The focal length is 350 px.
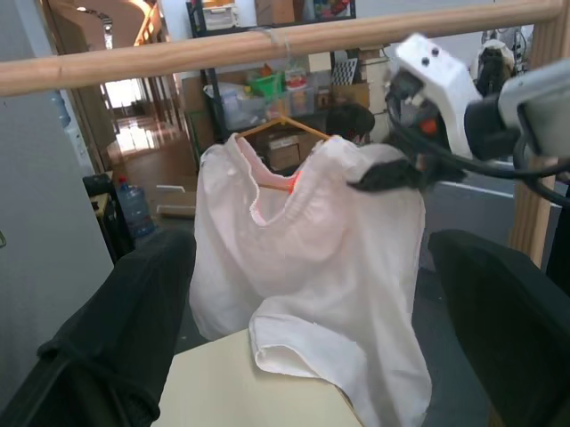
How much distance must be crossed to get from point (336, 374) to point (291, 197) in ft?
0.663

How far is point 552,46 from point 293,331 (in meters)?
0.446

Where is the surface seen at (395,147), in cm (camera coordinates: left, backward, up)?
(-10.1, -31.3, 6.2)

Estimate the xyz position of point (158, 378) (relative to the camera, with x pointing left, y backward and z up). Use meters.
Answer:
(0.026, -0.073, -0.034)

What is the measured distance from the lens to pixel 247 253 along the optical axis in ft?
1.582

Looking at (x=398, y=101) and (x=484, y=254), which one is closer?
(x=484, y=254)

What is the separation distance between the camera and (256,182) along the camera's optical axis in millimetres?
468

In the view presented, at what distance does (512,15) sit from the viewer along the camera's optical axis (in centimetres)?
35.3

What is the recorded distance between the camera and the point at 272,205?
18.71 inches

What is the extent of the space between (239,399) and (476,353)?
329mm

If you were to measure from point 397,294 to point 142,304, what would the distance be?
14.84 inches

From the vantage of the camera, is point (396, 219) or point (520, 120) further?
point (396, 219)

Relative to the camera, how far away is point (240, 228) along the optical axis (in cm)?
48.2

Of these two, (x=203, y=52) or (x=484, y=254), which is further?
(x=203, y=52)

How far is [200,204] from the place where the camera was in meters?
0.499

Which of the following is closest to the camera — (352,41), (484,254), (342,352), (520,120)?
(484,254)

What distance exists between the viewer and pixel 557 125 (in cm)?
22.2

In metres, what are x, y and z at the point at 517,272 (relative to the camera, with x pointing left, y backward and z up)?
(-0.048, -0.071, -0.012)

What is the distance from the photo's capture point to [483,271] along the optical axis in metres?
0.077

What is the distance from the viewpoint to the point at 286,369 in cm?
37.5

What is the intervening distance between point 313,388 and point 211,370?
12.3cm

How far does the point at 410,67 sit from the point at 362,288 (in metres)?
0.258

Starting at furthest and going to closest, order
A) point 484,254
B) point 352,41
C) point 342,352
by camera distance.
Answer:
1. point 342,352
2. point 352,41
3. point 484,254
